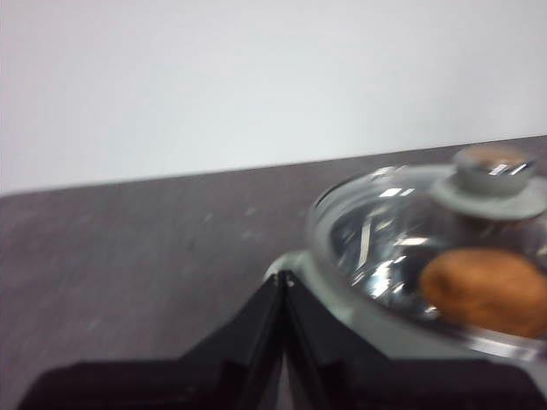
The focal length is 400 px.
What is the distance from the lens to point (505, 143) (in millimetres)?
875

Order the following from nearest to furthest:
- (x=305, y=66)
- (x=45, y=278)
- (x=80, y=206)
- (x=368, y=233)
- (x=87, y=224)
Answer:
(x=368, y=233) < (x=45, y=278) < (x=87, y=224) < (x=80, y=206) < (x=305, y=66)

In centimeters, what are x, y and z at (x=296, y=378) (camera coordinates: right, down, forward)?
(0.6, 4.3, 9.9)

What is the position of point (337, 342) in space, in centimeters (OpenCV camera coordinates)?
(1.4, 2.9, 8.5)

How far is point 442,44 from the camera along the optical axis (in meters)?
0.782

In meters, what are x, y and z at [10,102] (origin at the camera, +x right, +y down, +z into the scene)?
(-0.427, -0.166, 0.659)

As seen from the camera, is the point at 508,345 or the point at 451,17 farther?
the point at 451,17

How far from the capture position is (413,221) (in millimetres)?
365

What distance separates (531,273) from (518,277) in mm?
13

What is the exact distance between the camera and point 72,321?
0.413 meters

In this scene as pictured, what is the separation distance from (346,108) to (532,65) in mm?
423

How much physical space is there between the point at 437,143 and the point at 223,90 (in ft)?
1.604

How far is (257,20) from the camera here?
691 mm

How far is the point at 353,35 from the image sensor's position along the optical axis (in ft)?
2.424

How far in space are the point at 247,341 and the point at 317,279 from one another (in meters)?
0.175

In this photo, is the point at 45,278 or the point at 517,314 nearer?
the point at 517,314

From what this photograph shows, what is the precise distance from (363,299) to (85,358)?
279 mm

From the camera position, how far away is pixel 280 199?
26.00 inches

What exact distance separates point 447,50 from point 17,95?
0.784 m

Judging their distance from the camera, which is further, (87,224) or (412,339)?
(87,224)

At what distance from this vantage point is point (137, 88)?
69.4 cm

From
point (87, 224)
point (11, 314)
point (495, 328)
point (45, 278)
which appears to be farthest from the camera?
point (87, 224)

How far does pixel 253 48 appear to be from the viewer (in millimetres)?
710
